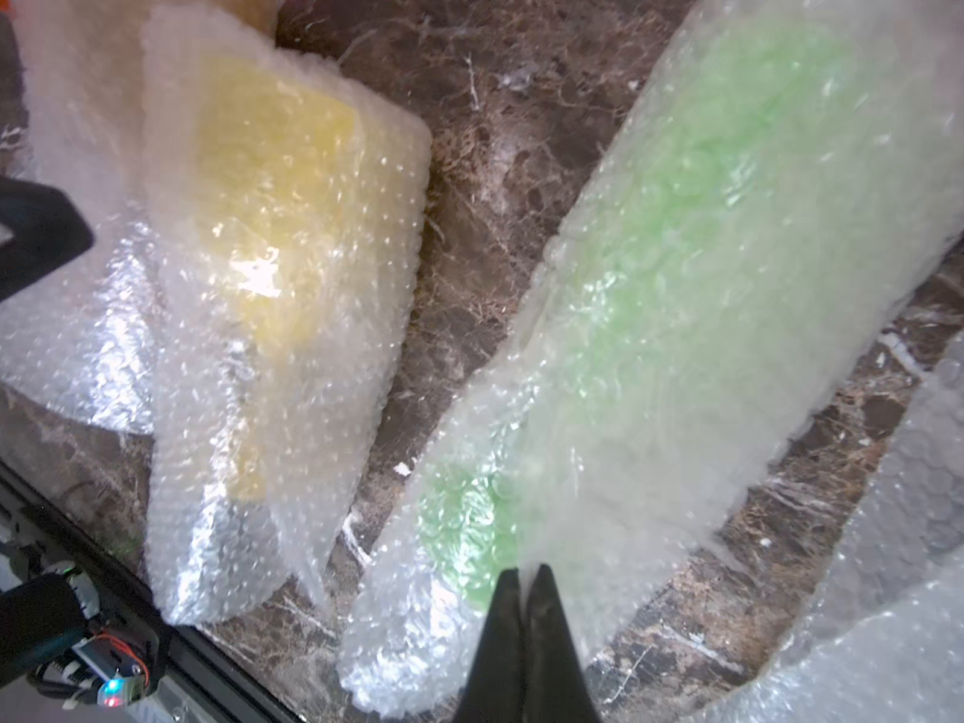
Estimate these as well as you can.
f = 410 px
In three-dimensional space, how far apart are the bubble wrap tube at (287, 172) and the bubble wrap sheet at (954, 621) in centimetres? No need to be exact.
=> About 31 centimeters.
what length is the bubble wrap tube at (287, 172)
Report lengths in centimetres. No need to be exact.
=> About 21 centimeters.
Say the depth of the bubble wrap tube at (287, 172). Report lengths in centimetres. No need to be exact.
=> About 14 centimeters.
